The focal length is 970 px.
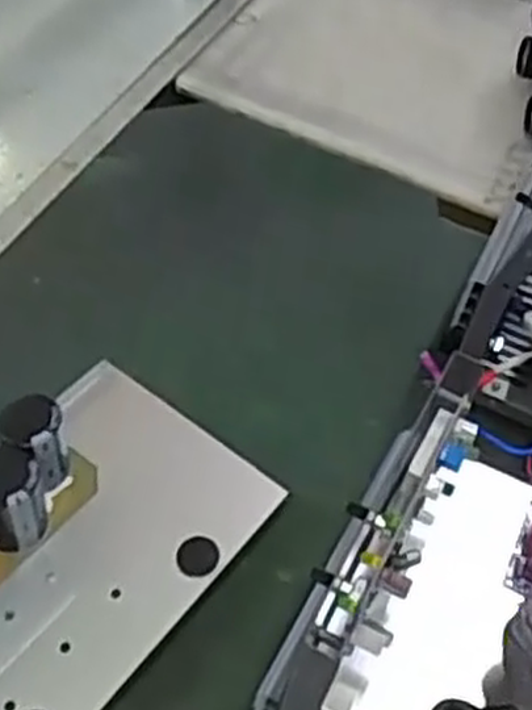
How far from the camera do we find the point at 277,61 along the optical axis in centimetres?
87.3

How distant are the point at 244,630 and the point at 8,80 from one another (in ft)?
1.666

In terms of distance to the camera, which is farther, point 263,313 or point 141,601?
point 263,313

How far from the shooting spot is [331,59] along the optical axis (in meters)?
0.884

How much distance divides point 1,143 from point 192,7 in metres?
0.259

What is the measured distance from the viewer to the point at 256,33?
89.1cm

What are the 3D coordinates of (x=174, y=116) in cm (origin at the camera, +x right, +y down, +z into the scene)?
(-7.6, -19.9, 80.2)

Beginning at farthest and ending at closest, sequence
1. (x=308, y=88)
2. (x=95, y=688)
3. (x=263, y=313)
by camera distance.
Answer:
(x=308, y=88), (x=263, y=313), (x=95, y=688)

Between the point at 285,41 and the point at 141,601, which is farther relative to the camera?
the point at 285,41

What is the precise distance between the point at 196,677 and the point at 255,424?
0.537ft

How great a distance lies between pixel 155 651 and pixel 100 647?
29mm

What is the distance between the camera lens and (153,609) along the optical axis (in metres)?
0.542

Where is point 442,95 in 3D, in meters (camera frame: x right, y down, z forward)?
(0.161, -0.237, 0.861)

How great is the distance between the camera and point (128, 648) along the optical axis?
52.9 cm

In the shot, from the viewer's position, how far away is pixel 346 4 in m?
0.938

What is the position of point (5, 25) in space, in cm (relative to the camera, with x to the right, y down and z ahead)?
(-22.8, -28.9, 84.7)

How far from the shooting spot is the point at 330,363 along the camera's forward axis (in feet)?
2.163

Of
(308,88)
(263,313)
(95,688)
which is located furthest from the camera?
(308,88)

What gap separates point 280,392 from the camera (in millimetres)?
657

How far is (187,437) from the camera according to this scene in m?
0.607

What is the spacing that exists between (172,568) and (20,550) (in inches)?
3.27

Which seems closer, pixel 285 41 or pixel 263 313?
pixel 263 313

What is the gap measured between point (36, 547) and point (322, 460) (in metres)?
0.175
